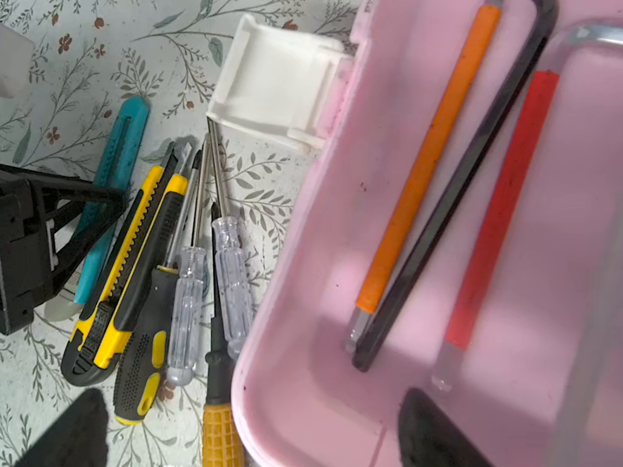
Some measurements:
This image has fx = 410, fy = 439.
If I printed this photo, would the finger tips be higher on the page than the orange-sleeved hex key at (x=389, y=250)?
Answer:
no
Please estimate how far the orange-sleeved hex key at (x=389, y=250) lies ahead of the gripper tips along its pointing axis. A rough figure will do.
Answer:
11cm
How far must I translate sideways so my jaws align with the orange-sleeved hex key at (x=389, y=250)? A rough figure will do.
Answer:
right by 7cm
